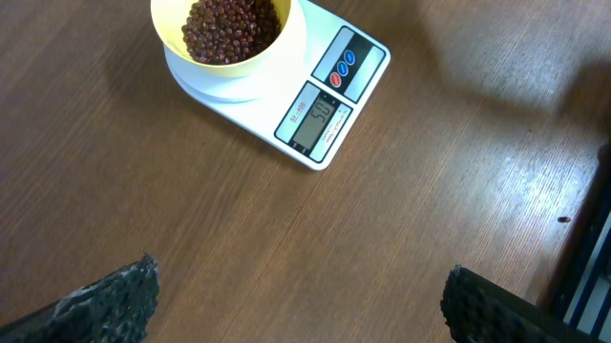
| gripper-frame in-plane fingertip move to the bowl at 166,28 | 12.2 centimetres left, then 6.7 centimetres up |
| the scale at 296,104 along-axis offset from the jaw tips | 23.9 centimetres |
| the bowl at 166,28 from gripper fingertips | 26.6 centimetres |
